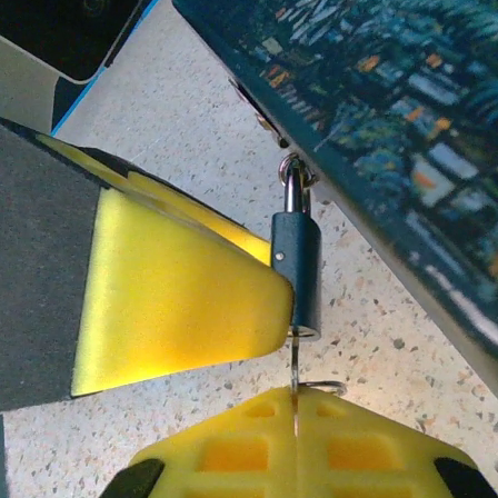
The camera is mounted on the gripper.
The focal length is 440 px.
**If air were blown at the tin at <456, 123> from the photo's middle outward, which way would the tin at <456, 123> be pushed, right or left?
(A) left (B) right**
(B) right

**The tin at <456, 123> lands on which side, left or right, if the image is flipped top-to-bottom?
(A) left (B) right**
(B) right

